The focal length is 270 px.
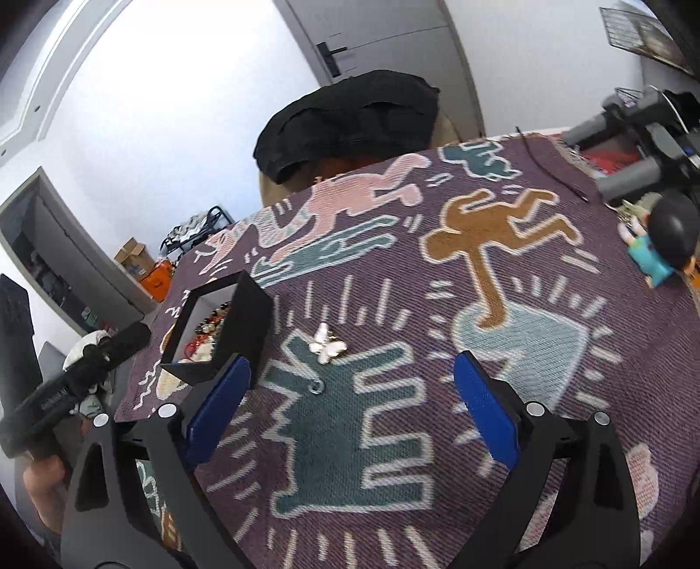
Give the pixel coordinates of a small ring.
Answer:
[315, 385]

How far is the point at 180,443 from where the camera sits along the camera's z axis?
6.0 cm

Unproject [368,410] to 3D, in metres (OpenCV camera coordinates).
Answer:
(0.014, 0.099, 0.188)

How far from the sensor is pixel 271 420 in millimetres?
211

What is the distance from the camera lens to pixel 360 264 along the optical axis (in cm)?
30.4

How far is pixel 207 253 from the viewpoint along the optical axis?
0.511m

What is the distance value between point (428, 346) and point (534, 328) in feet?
0.290

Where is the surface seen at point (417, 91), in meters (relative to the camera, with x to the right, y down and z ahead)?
(0.156, -0.440, 0.502)

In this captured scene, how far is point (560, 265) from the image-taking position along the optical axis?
192 mm

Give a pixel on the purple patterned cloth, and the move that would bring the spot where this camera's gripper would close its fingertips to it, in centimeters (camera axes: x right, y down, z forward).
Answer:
[437,306], offset (7.5, -1.3, 9.7)

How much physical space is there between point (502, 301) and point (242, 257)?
0.400 meters

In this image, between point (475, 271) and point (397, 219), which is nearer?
point (475, 271)

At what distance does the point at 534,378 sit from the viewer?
149 millimetres

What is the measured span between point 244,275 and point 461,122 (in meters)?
1.730

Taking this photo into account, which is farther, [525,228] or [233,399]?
[525,228]

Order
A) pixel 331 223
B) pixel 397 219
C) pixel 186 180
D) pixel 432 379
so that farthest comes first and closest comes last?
1. pixel 186 180
2. pixel 331 223
3. pixel 397 219
4. pixel 432 379

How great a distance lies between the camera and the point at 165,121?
4.166ft

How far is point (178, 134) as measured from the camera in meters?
1.358

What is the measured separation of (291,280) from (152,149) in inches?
77.52
